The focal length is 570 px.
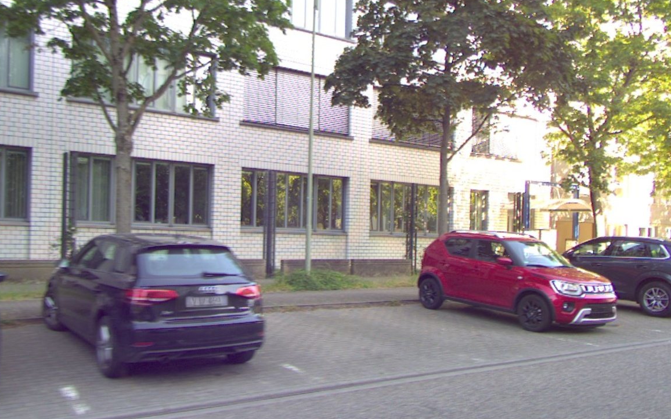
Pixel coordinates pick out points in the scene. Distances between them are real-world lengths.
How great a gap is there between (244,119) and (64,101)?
236 inches

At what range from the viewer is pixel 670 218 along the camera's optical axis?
36404 millimetres

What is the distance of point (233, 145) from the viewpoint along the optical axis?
19.0 meters

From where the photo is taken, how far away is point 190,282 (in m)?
5.52

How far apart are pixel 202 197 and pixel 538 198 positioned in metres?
14.8

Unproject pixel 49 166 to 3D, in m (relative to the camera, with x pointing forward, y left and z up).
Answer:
(15.43, 8.11, 1.19)

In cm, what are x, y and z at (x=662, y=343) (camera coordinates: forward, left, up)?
(913, -483, -194)

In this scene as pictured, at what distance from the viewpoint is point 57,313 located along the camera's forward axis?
25.0 feet

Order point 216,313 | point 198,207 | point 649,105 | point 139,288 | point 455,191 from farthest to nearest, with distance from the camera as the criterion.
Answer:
point 455,191, point 198,207, point 649,105, point 216,313, point 139,288

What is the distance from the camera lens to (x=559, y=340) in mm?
9057

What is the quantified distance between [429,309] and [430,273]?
38.5 inches

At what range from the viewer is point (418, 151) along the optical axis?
24.2 m

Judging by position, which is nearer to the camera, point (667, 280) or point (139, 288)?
point (139, 288)

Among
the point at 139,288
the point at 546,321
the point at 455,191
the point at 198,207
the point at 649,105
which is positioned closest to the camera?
the point at 139,288

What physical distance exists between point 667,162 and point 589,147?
9.23m

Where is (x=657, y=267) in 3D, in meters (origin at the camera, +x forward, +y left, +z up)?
(12.59, -6.53, -1.17)

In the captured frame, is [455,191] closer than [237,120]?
No

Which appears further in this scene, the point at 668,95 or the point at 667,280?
the point at 668,95

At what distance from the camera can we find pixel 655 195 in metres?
35.5

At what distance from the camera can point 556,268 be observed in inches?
406

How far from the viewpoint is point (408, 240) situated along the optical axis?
64.9ft

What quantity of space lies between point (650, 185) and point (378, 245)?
15.2 m

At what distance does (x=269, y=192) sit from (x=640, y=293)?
9374 millimetres
